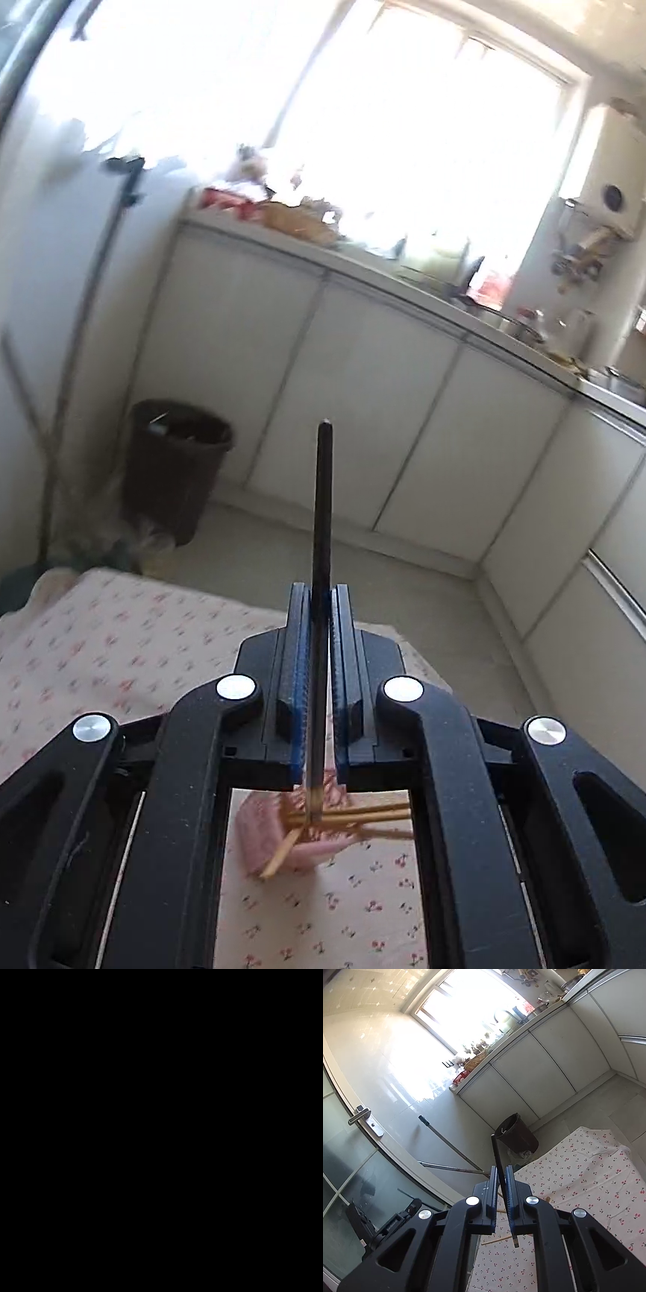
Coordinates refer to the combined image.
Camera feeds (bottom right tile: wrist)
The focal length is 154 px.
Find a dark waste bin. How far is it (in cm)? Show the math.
Location: (518, 1136)
Opposite edges: (506, 1145), (529, 1129)
Apparent size = sqrt((529 - 506)**2 + (1145 - 1129)**2) = 28 px
Real size ~ 21.8 cm
Depth = focal length * real size / apparent size = 154 * 21.8 / 28 = 119.9 cm
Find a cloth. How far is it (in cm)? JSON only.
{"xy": [590, 1192], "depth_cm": 36.7}
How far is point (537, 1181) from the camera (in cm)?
56.3
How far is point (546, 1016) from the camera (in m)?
0.852
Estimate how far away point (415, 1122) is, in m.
0.796
